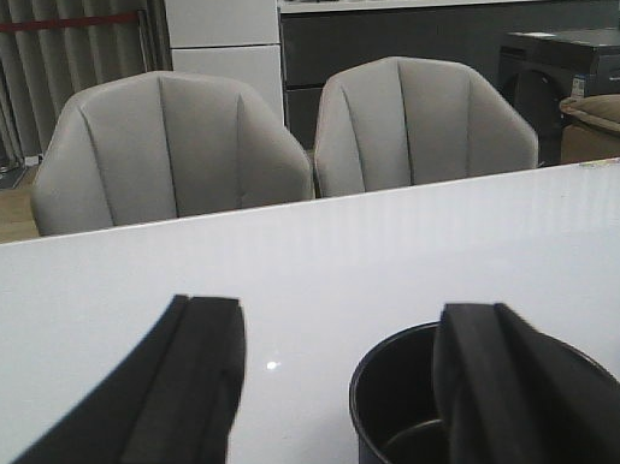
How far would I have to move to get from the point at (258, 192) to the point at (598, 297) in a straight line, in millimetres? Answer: It's about 680 mm.
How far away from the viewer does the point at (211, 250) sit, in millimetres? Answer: Somewhere near 789 mm.
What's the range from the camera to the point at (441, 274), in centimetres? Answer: It's roughly 69.3 cm from the lens.
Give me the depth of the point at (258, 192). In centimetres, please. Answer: That's 114.9 cm.
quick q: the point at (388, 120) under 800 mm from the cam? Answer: No.
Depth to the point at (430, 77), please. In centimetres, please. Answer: Depth: 125.7 cm.
